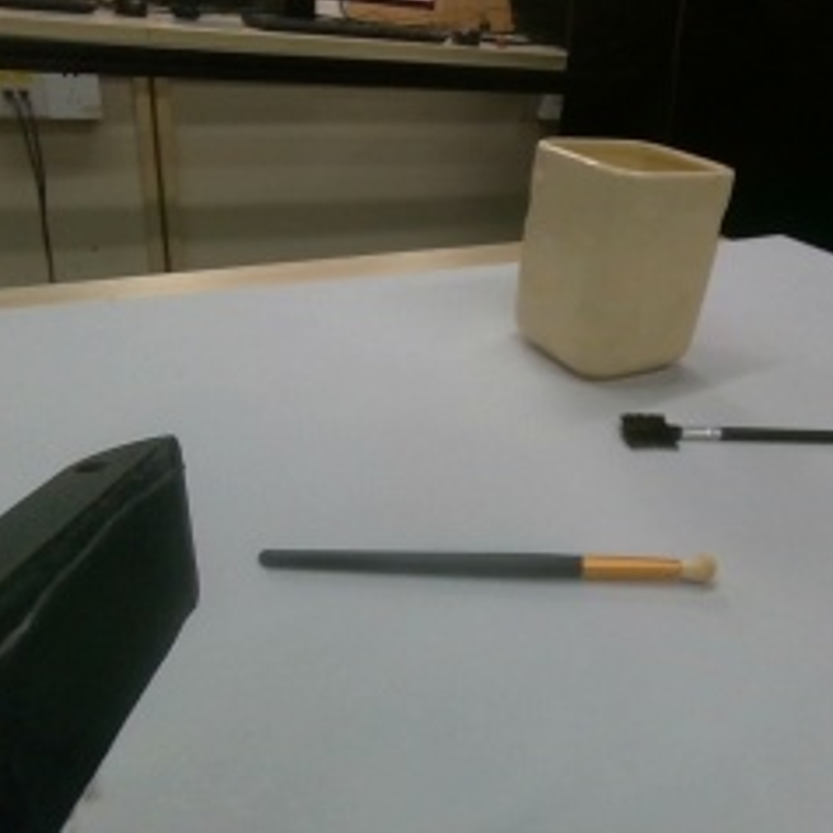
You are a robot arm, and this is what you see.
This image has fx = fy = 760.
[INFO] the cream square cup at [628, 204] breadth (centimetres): 9.7
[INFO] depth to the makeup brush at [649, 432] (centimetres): 35.7
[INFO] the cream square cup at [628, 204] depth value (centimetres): 35.6
